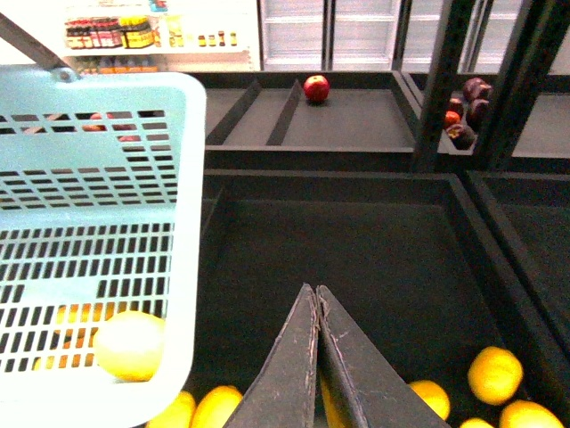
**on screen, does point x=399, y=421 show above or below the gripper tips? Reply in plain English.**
In the frame, point x=399, y=421 is below the gripper tips.

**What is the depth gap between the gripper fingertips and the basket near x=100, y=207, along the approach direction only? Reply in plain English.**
That'd be 312 millimeters.

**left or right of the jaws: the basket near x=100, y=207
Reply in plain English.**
For the basket near x=100, y=207, it's left.

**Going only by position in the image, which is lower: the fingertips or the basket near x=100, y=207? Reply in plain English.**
The fingertips are lower in the image.

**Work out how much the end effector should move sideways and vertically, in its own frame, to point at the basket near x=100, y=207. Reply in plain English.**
You'd move 240 millimeters to the left and 139 millimeters down.

